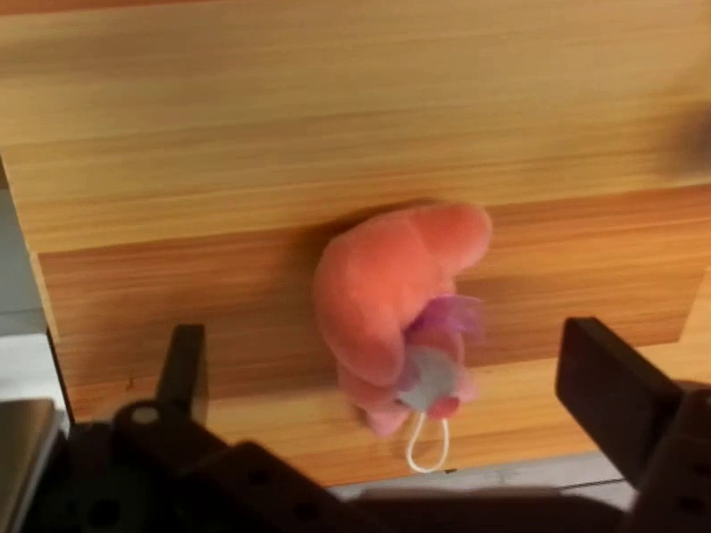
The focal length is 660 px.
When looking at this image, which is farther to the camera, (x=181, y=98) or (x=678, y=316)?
(x=678, y=316)

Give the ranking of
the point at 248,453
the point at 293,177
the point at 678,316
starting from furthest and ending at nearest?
1. the point at 678,316
2. the point at 293,177
3. the point at 248,453

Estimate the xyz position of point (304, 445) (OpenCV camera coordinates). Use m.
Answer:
(-0.018, 0.061, 0.221)

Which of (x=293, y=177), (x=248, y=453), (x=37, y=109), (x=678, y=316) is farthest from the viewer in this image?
(x=678, y=316)

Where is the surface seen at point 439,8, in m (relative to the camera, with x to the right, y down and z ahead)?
(0.019, -0.059, 0.155)

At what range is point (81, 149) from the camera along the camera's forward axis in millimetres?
153

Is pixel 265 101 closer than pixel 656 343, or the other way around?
pixel 265 101

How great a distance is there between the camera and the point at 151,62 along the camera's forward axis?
146 millimetres

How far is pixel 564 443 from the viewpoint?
9.64 inches

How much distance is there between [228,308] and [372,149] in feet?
0.20

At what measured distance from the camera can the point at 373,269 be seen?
167mm

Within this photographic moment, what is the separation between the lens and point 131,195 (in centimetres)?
16.2

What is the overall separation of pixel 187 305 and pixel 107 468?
0.08 metres

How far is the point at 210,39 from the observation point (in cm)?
14.6

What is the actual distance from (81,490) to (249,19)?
0.10 m

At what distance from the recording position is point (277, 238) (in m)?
0.18

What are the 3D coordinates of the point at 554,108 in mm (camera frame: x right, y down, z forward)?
(50, -40, 175)

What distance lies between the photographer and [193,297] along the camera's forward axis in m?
0.18

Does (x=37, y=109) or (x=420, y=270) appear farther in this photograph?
(x=420, y=270)

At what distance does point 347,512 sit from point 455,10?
0.391ft

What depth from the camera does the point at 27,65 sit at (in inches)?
5.53

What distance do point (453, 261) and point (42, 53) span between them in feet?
0.37

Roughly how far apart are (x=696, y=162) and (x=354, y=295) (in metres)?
0.10
